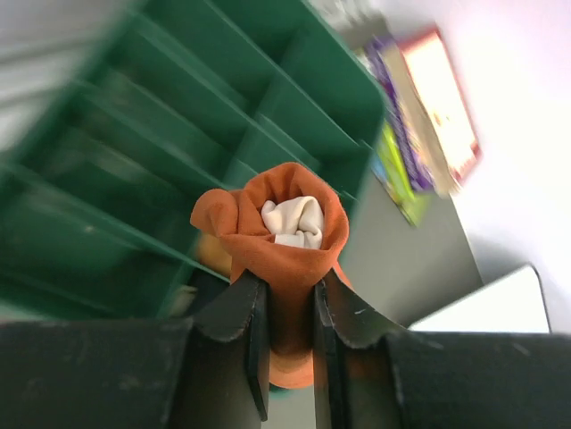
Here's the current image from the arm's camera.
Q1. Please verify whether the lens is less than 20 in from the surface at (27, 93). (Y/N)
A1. Y.

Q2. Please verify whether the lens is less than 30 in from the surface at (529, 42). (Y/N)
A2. Y.

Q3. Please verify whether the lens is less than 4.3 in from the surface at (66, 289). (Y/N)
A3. N.

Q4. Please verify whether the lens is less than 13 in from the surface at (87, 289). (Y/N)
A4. Y.

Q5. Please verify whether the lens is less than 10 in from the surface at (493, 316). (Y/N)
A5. N.

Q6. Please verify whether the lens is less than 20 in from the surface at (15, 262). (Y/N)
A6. Y.

